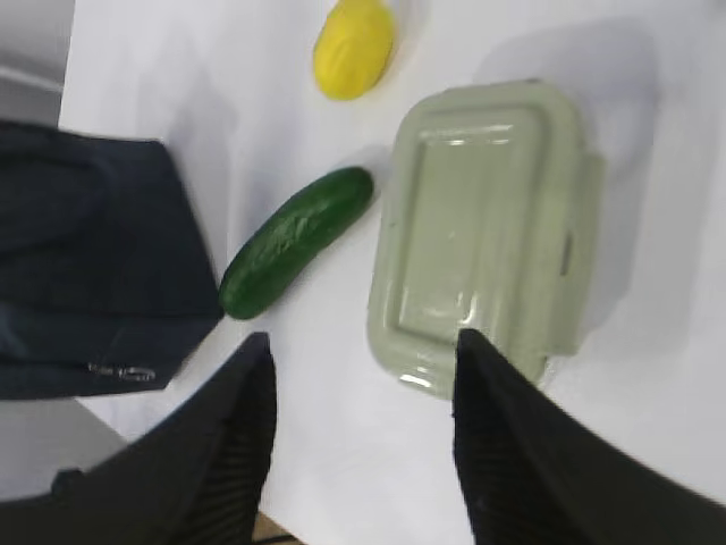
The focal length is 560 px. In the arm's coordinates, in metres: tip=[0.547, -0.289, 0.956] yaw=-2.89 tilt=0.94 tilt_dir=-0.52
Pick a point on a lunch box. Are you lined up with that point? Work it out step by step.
Lunch box: pixel (483, 240)
Spot straight below the gripper: (637, 357)
Error right in the image ≈ -0.039 m
Error up in the image ≈ 0.050 m
Image right, in the arm's axes = (cos(yaw), sin(yaw)) = (cos(-2.89), sin(-2.89)) = (-0.969, -0.249)
Image up, in the arm's axes = (-sin(yaw), cos(yaw)) = (0.249, -0.969)
Move = error right × image right + error up × image up = -0.039 × (-0.969, -0.249) + 0.050 × (0.249, -0.969) = (0.050, -0.039) m
Goal = tip + move = (0.547, -0.289) + (0.050, -0.039) = (0.597, -0.328) m
Length of the move = √(0.050² + (-0.039)²) = 0.063 m
Lined up (within 0.02 m)? 0.063 ≥ 0.02, so no
